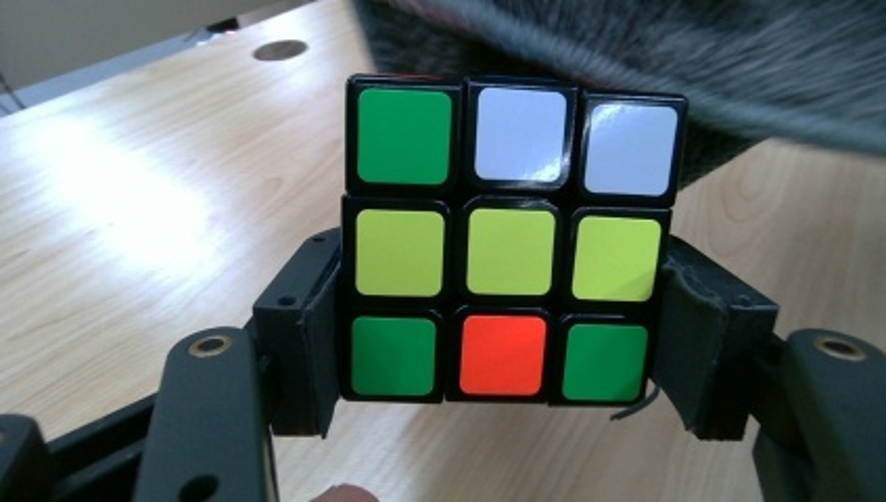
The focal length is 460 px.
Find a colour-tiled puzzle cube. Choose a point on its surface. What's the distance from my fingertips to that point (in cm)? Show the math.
Where the fingertips would meet: pixel (482, 259), depth ≈ 11.2 cm
Colour-tiled puzzle cube: pixel (513, 172), depth ≈ 8.0 cm
Forward = object depth - fingertip depth = 8.0 - 11.2 = -3.2 cm
Right of the fingertips ≈ 0.3 cm
Down from the fingertips ≈ -1.6 cm
Straight-line distance = √(forward² + right² + down²) = √((-3.2)² + 0.3² + (-1.6)²) = 3.6 cm
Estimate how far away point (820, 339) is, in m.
0.07
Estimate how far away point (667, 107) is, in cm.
7.9
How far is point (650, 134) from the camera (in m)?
0.08
